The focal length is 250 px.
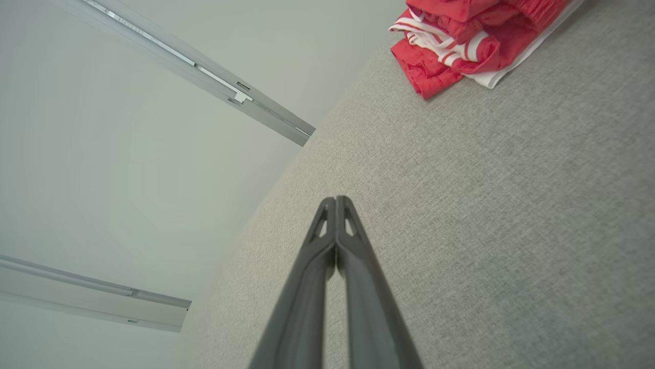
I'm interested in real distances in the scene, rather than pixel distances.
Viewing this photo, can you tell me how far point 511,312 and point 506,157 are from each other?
86 mm

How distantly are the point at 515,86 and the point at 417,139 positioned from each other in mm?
74

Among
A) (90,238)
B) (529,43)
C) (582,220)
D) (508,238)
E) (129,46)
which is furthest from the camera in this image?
(90,238)

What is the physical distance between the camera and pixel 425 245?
170 mm

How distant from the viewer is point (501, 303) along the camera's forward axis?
126mm

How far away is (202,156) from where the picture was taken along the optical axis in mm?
763

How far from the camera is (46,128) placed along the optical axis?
0.633 meters

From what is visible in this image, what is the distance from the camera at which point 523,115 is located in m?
0.152

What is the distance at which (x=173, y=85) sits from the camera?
64.2 centimetres

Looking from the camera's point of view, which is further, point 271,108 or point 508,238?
point 271,108

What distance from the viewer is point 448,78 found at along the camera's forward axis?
0.676ft

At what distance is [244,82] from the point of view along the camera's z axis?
2.208ft

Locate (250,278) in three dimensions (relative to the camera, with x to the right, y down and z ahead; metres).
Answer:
(-0.112, 0.134, 0.362)

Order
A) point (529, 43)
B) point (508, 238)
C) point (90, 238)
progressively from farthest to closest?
1. point (90, 238)
2. point (529, 43)
3. point (508, 238)

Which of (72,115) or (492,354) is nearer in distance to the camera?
(492,354)

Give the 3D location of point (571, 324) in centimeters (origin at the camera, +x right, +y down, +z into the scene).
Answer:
(10.4, 6.0, 10.4)

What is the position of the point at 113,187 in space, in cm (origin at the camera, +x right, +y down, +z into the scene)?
(-67.1, 0.8, 76.8)

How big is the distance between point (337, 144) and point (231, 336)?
0.961ft

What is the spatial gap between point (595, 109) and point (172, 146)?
851 millimetres

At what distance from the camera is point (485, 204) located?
15.0 centimetres

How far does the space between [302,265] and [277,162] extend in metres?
0.769

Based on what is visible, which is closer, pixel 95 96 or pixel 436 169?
pixel 436 169

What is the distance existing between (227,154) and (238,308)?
53.4cm
